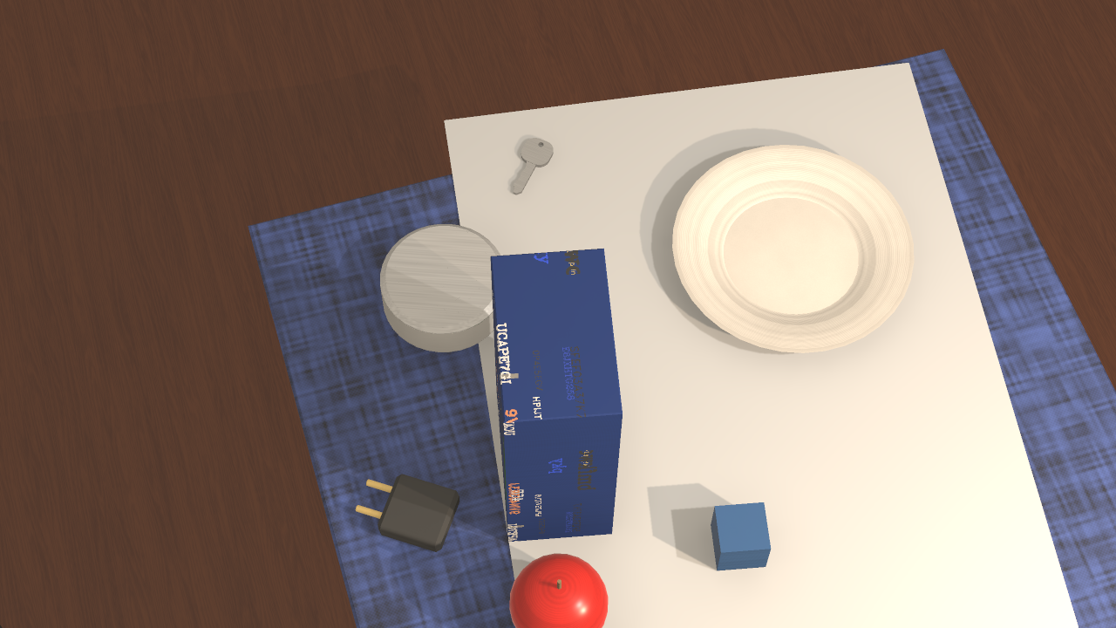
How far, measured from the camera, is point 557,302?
1093mm

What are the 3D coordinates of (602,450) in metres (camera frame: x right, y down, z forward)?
(0.026, 0.079, 1.101)

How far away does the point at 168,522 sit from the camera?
211.6 cm

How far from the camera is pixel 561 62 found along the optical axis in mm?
2422

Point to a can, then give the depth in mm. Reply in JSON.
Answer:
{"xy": [439, 288], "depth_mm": 1264}

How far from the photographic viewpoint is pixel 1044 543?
3.994 feet

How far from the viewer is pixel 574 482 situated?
113.9 centimetres

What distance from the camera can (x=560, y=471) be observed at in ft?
3.683

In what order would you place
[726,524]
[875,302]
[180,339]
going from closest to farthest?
[726,524]
[875,302]
[180,339]

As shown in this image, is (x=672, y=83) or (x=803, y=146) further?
(x=672, y=83)

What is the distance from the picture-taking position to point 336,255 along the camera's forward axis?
1.317 meters

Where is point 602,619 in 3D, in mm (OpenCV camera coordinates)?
(27, 186, 1153)

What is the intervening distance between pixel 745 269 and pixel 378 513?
30.6 cm

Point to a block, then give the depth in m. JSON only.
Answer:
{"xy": [740, 536], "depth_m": 1.184}

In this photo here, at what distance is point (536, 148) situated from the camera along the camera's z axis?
4.447ft

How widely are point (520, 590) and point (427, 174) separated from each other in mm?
1245

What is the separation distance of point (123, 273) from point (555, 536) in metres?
1.192

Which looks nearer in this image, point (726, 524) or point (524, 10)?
point (726, 524)

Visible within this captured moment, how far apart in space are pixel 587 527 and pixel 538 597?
7.9 cm
